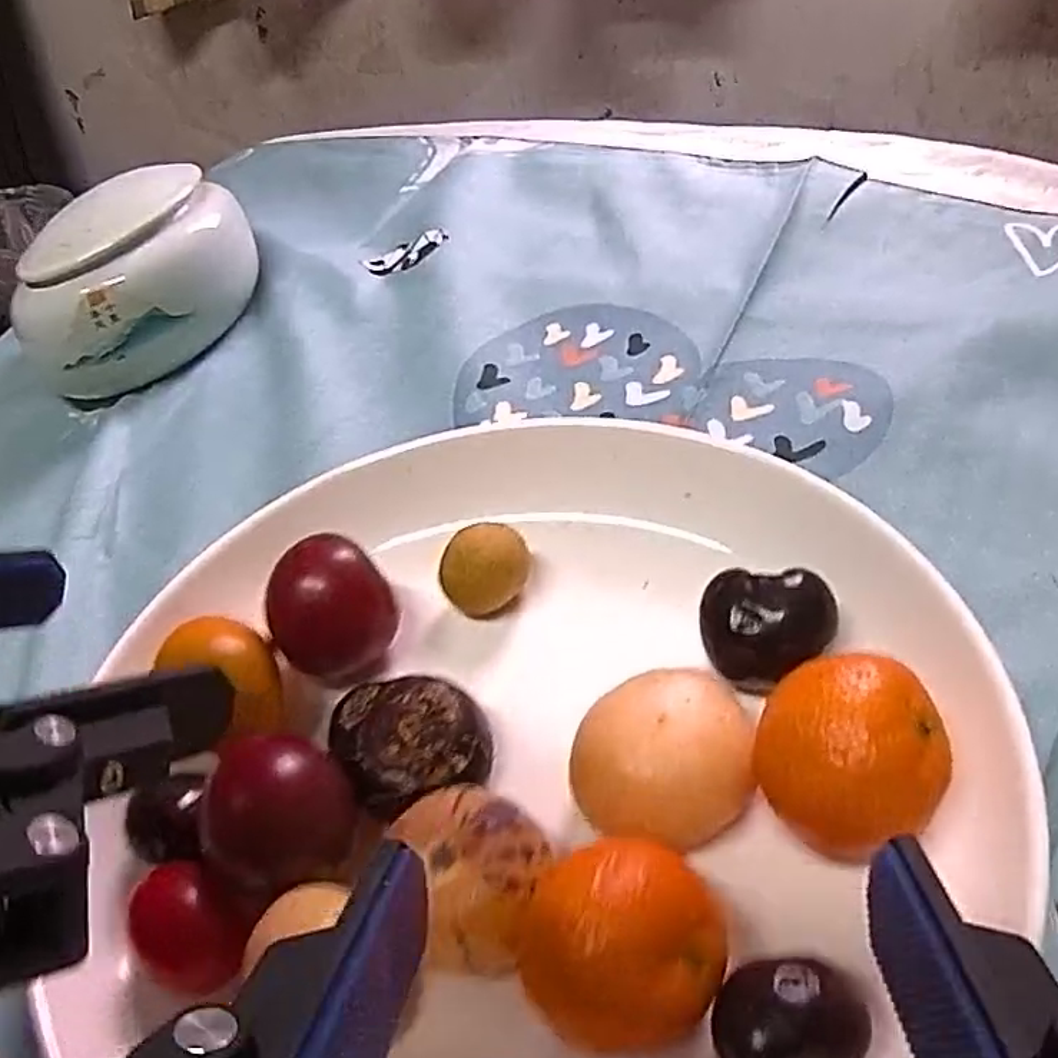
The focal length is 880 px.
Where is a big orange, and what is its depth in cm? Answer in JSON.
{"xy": [620, 927], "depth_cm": 16.1}
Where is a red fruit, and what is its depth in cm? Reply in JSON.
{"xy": [334, 617], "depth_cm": 22.7}
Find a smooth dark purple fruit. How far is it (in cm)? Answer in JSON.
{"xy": [788, 1018], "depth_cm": 16.0}
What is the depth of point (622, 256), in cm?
38.8
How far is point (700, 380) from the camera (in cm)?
32.7
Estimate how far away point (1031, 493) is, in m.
0.278
